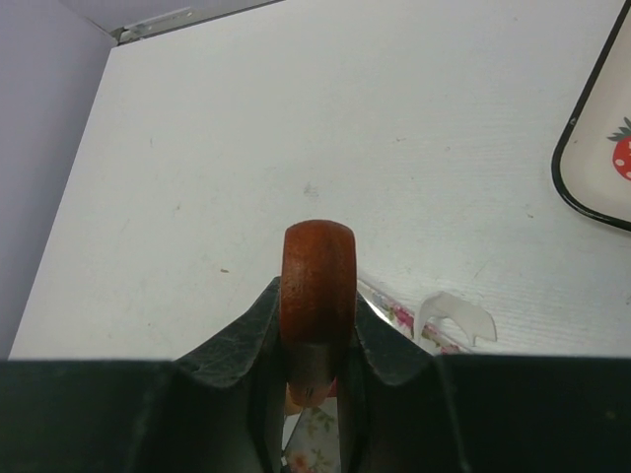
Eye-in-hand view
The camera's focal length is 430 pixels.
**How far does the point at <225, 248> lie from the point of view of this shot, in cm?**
approx. 48.0 centimeters

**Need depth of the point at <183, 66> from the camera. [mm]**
approx. 621 millimeters

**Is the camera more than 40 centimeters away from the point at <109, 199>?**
yes

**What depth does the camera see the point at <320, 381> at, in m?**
approx. 0.108 meters

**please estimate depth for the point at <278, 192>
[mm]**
approx. 462 millimeters

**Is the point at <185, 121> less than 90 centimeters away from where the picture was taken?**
yes

